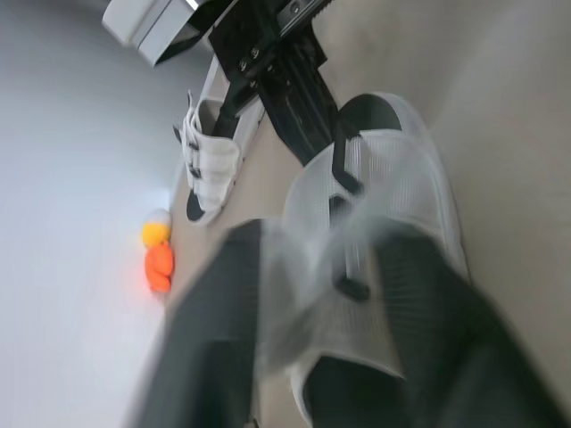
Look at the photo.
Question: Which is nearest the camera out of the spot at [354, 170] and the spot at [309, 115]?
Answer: the spot at [354, 170]

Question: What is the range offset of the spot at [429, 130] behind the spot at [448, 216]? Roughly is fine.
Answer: 4 centimetres

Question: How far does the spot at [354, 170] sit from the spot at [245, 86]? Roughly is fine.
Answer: 9 centimetres

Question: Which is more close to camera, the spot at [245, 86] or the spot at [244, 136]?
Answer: the spot at [245, 86]

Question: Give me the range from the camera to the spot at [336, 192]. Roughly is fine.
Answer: 13 centimetres

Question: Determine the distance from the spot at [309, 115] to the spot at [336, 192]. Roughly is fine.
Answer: 7 centimetres

